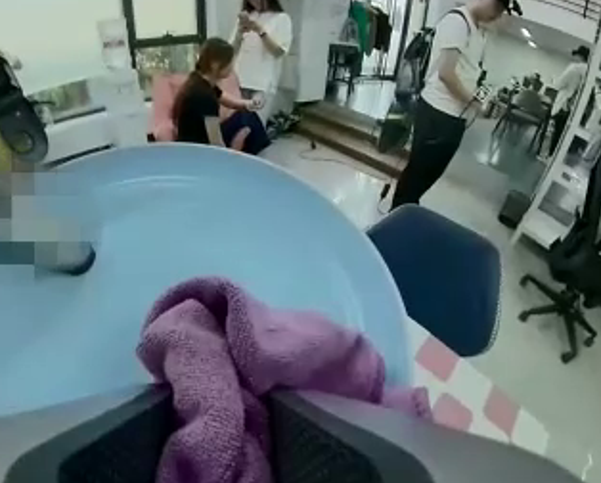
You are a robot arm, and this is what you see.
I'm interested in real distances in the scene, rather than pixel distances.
Tell me the distance between pixel [481, 146] and pixel [265, 131].
Answer:
3.61 metres.
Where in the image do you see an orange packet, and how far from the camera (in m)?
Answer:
I can't see the orange packet here.
